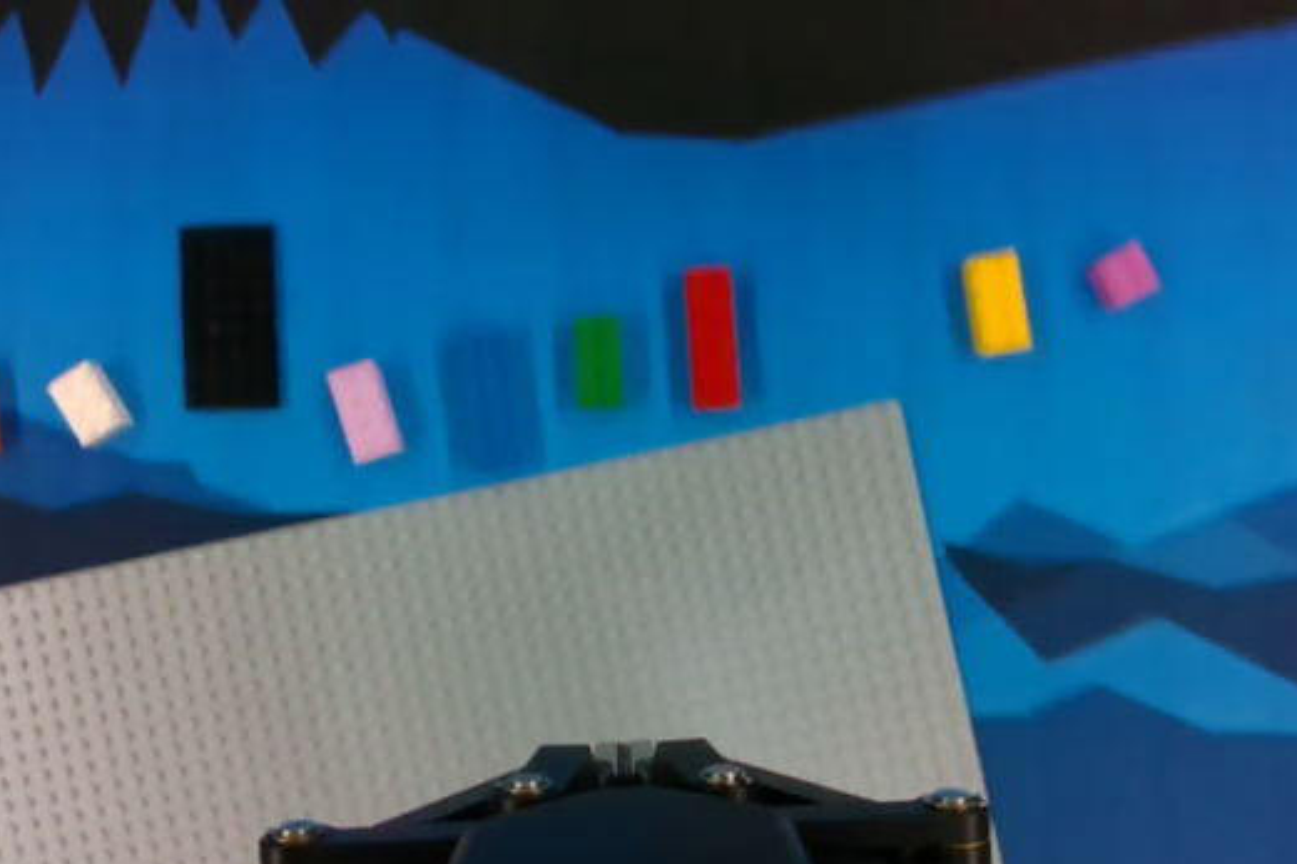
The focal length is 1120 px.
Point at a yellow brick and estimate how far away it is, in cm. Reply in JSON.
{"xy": [994, 290], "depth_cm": 38.2}
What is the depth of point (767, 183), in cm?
39.3
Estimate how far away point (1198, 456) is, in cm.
38.8
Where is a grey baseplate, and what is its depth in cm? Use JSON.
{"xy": [138, 708], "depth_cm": 39.6}
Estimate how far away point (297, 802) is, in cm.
39.4
